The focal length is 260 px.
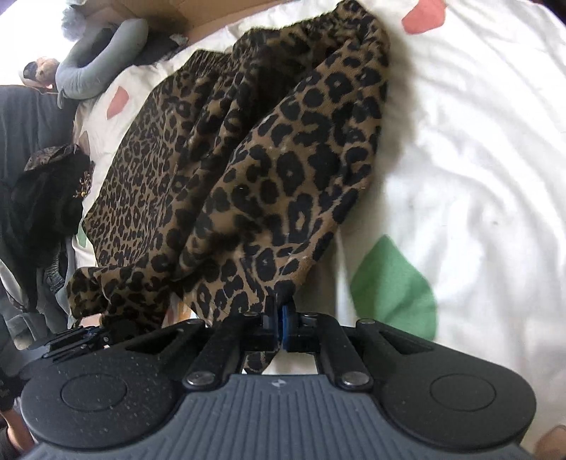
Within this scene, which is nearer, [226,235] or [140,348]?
[140,348]

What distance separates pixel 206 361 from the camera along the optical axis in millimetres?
63

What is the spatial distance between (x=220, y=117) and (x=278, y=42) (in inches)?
3.69

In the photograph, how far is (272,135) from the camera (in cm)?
17.6

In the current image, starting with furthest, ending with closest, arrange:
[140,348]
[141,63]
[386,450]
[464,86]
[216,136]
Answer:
[141,63] > [216,136] > [464,86] > [140,348] > [386,450]

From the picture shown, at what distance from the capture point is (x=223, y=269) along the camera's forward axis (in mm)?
202

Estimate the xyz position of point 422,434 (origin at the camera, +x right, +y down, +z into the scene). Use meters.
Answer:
(0.027, 0.038, 0.037)

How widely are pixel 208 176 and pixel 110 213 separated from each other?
256 millimetres

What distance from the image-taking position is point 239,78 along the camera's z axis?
0.214 meters

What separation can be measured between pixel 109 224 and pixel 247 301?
0.313 metres

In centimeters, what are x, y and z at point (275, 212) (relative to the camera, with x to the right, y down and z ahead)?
(-0.6, -2.2, 18.6)

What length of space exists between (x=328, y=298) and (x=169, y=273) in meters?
0.143

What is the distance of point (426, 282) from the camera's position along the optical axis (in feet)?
0.457

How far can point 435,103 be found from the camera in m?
0.153

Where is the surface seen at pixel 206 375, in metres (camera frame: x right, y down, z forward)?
(-0.019, 0.033, 0.057)

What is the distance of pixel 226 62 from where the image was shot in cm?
26.4

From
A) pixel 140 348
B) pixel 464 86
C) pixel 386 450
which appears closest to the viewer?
pixel 386 450

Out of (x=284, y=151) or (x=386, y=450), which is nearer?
(x=386, y=450)

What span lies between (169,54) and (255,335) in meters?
0.627

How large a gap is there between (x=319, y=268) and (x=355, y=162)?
73 millimetres

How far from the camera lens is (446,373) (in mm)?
53

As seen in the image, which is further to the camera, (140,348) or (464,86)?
(464,86)

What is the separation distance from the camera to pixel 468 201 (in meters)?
0.131
